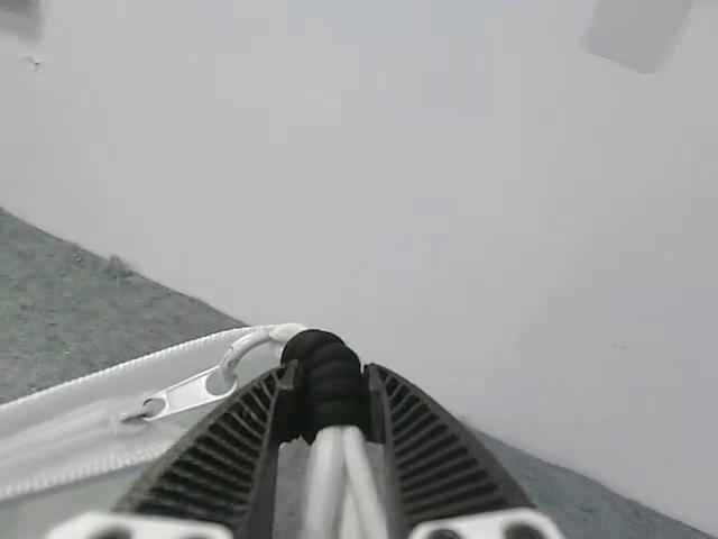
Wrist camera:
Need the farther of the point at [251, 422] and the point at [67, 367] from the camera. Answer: the point at [67, 367]
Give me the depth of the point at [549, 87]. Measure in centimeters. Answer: 36.7 centimetres
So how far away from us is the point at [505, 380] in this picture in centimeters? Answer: 45.9 centimetres
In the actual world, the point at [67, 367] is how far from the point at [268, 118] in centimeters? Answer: 25.9 centimetres
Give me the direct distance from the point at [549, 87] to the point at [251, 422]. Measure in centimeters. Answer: 34.6 centimetres
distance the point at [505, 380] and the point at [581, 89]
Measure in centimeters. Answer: 25.0 centimetres
